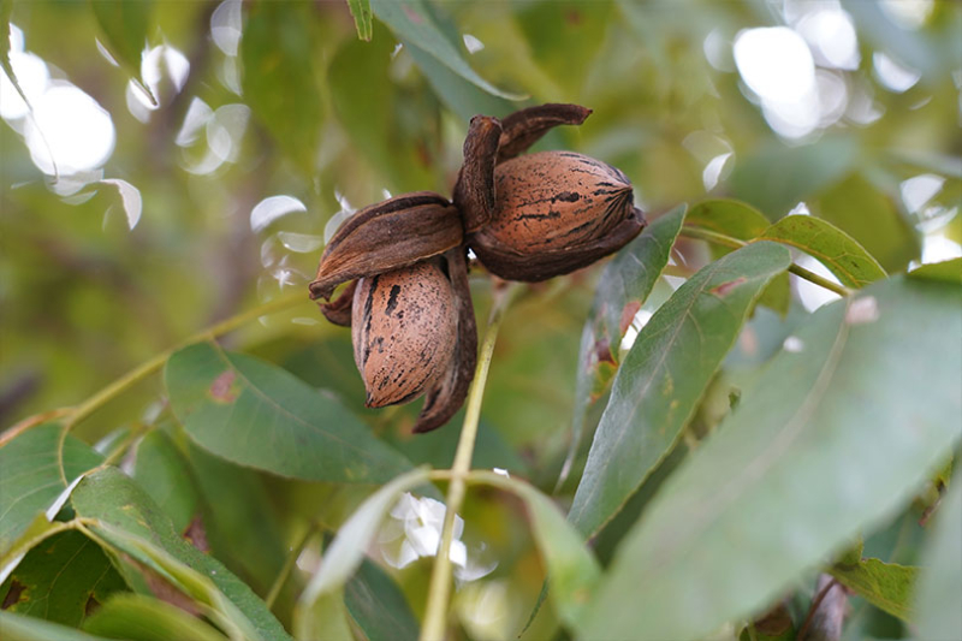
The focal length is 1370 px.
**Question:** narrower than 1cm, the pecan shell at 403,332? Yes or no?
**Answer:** No

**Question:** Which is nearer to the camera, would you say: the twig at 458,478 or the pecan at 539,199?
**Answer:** The twig

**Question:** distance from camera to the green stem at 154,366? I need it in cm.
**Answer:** Around 36.2cm

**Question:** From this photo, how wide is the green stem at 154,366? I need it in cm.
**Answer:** Around 0.3cm

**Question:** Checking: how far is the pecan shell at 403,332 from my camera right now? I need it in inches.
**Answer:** Around 12.0in

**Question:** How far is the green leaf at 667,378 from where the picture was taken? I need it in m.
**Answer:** Around 0.278m

